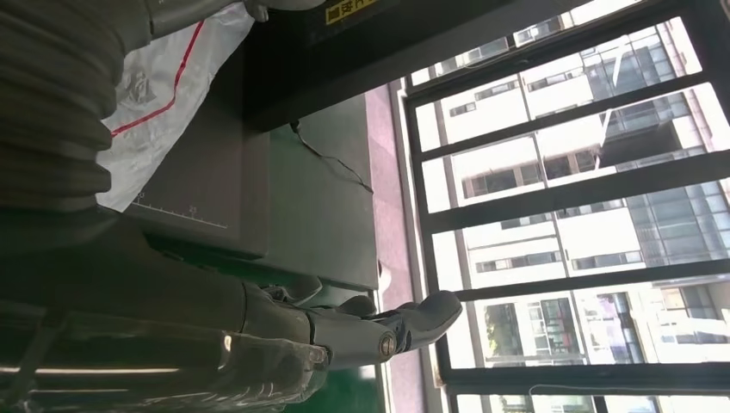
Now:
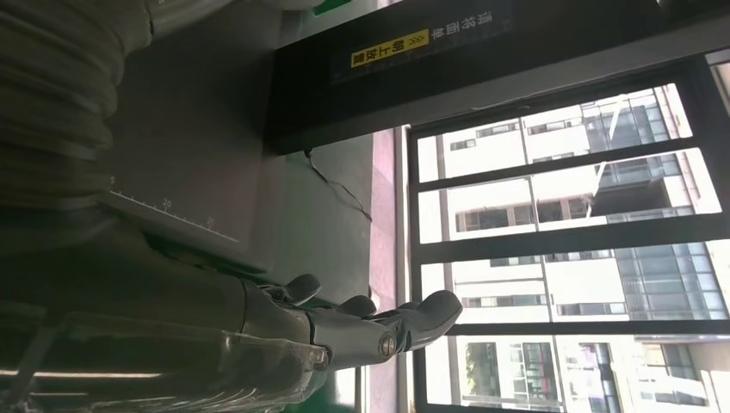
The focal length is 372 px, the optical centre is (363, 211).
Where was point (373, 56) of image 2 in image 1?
[348, 9]
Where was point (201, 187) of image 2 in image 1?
[178, 173]
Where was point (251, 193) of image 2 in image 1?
[237, 174]
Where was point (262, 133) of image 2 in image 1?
[241, 110]
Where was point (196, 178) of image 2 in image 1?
[172, 164]
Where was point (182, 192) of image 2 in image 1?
[157, 180]
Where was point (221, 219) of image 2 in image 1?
[206, 206]
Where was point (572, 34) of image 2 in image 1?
out of view
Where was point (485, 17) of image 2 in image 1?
out of view
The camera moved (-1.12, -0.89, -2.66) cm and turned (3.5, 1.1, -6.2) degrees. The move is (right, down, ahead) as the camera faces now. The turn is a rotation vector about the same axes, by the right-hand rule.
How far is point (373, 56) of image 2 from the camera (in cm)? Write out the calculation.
In image 1: (348, 9)
Lens distortion: small
Without the rotation = (348, 9) rotated by (-3.5, -1.1, 6.2) degrees = (361, 37)
Shift in y = 37 - 56 = -19 px
Pixels from centre = 37 - 211 = -174 px
Depth = (focal length × move down - pixels from centre × move ahead) / shift = (372 × (-0.89) - (-174) × (-2.66)) / (-19) = (-331.08 - 462.84) / (-19) = -793.92 / (-19) = 41.8 cm
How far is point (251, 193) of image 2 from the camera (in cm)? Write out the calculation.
In image 1: (237, 174)
Lens distortion: small
Without the rotation = (237, 174) rotated by (-3.5, -1.1, 6.2) degrees = (233, 183)
Shift in x = 233 - 251 = -18 px
Pixels from centre = 233 - 363 = -130 px
Depth = (focal length × move right - pixels from centre × move ahead) / shift = (372 × (-1.12) - (-130) × (-2.66)) / (-18) = (-416.64 - 345.8) / (-18) = -762.44 / (-18) = 42.4 cm
